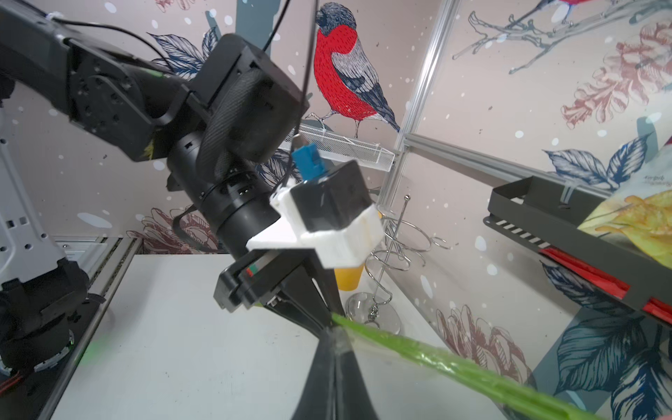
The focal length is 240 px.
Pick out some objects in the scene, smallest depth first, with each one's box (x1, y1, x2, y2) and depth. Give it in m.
dark gray metal shelf: [484, 176, 672, 312], 0.351 m
white wire basket: [279, 124, 395, 172], 0.686 m

